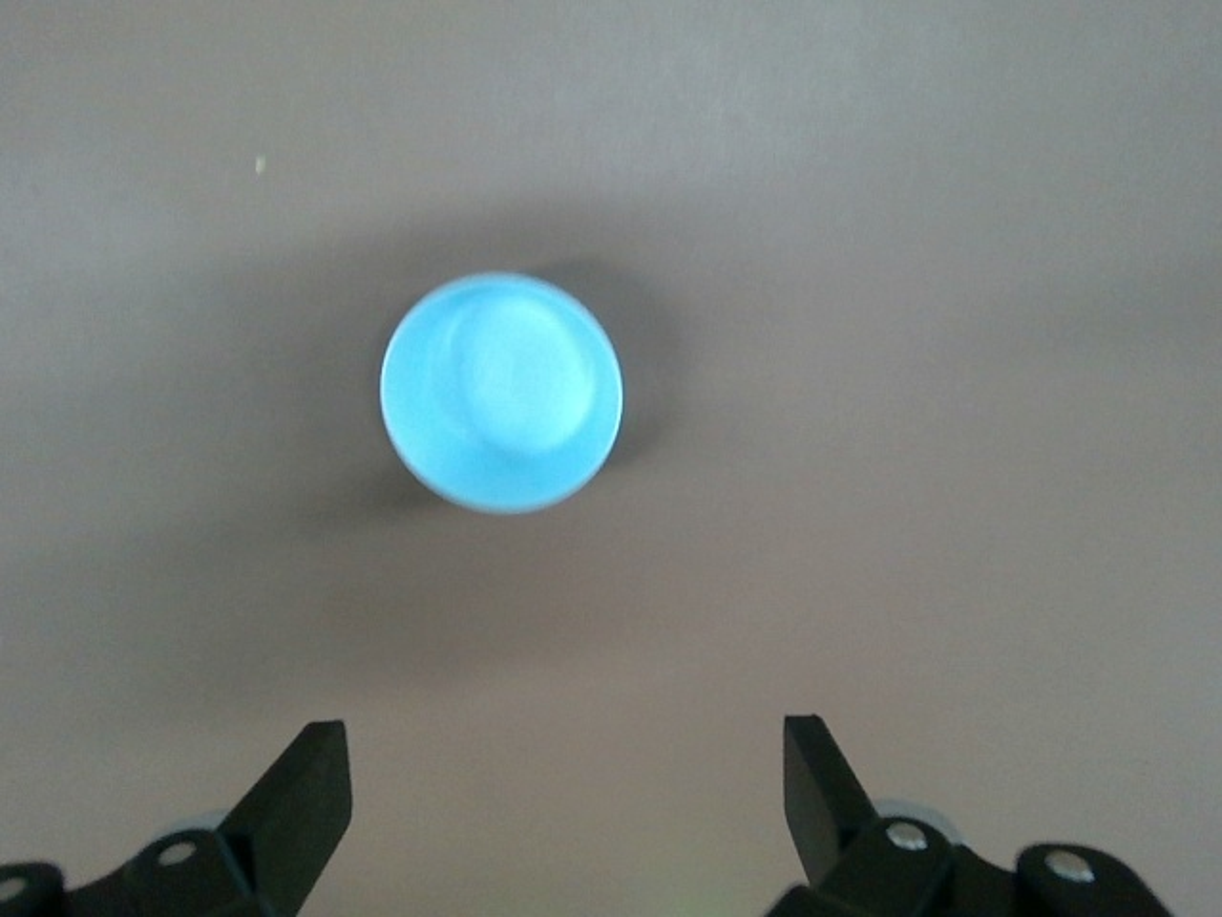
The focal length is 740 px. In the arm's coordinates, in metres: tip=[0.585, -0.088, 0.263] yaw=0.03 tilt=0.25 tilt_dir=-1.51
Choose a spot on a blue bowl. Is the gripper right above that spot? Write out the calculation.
Blue bowl: at (503, 386)
Going straight down, the gripper lands at: (587, 401)
Offset right in the picture ≈ -0.047 m
Offset up in the picture ≈ 0.008 m
Picture right, in the arm's axes = (cos(yaw), sin(yaw)) = (cos(0.03), sin(0.03)) = (1.000, 0.030)
Picture up, in the arm's axes = (-sin(yaw), cos(yaw)) = (-0.030, 1.000)
Move = offset right × picture right + offset up × picture up = -0.047 × (1.000, 0.030) + 0.008 × (-0.030, 1.000) = (-0.047, 0.007) m
New position = tip + move = (0.585, -0.088) + (-0.047, 0.007) = (0.538, -0.081) m
Length of the move = √((-0.047)² + 0.007²) = 0.048 m
Lined up (within 0.02 m)? 0.048 ≥ 0.02, so no
